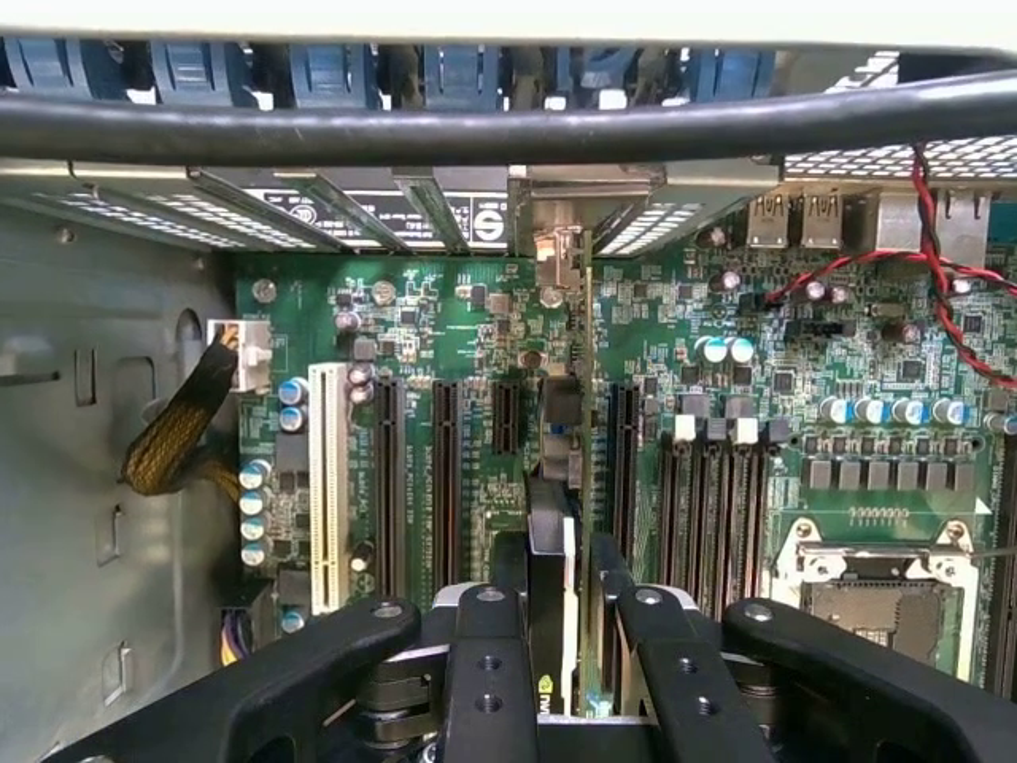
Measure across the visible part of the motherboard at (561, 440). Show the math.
Physical size ~ 27.5 cm
Endpoints: (242, 418), (1003, 472)
Apparent size = sqrt((1003 - 242)**2 + (472 - 418)**2) = 763 px
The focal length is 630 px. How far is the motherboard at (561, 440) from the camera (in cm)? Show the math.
Distance from the camera = focal length * physical size / apparent size = 630 * 27.5 / 763 = 22.7 cm
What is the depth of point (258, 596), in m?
0.211
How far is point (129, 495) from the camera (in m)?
0.173
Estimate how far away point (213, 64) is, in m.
0.091
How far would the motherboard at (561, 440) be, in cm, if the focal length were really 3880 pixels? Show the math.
Distance from the camera = focal length * physical size / apparent size = 3880 * 27.5 / 763 = 139.8 cm
